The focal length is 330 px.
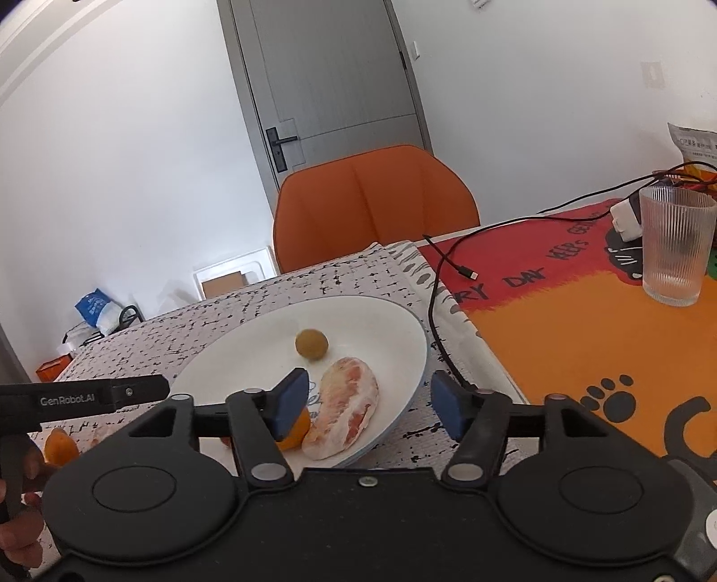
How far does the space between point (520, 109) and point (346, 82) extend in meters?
0.99

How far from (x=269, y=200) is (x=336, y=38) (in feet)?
3.07

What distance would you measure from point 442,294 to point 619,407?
0.645 feet

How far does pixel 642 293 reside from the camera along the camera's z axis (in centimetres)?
25.2

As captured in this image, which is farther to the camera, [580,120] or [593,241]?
[580,120]

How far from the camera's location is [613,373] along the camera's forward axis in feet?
0.62

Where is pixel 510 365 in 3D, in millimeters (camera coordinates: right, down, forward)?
(107, 53, 233)

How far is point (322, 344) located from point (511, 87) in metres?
0.95

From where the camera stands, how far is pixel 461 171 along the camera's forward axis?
1.38m

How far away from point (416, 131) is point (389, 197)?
1.03 m

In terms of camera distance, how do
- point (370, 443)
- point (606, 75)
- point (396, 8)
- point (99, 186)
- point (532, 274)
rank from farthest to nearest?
point (99, 186), point (396, 8), point (606, 75), point (532, 274), point (370, 443)

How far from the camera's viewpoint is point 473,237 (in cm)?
49.3

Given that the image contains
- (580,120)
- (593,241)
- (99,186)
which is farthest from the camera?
(99,186)

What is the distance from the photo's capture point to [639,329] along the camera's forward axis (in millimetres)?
213

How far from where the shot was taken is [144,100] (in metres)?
1.27

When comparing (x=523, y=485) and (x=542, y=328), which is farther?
(x=542, y=328)

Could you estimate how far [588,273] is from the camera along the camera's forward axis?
31.5 cm

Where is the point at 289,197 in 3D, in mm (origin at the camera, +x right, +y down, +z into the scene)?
(-179, -223, 722)

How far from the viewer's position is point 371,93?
1.48 metres

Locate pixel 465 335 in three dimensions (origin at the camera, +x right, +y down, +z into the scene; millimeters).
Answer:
(76, 31, 254)

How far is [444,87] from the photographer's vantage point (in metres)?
1.21

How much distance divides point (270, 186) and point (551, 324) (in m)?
1.58

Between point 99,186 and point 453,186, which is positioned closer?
point 453,186
